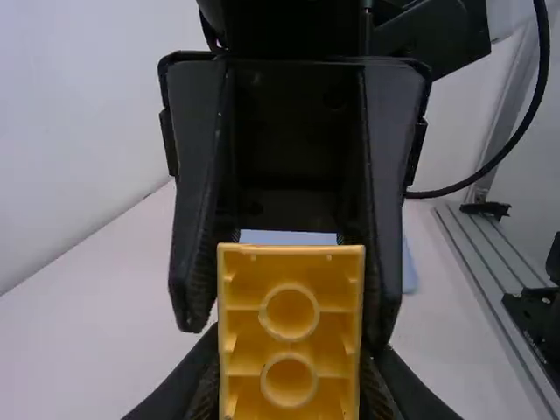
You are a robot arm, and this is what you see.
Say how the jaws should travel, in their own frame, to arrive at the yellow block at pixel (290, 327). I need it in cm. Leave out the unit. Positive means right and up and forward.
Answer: [0.0, 1.9, -1.6]
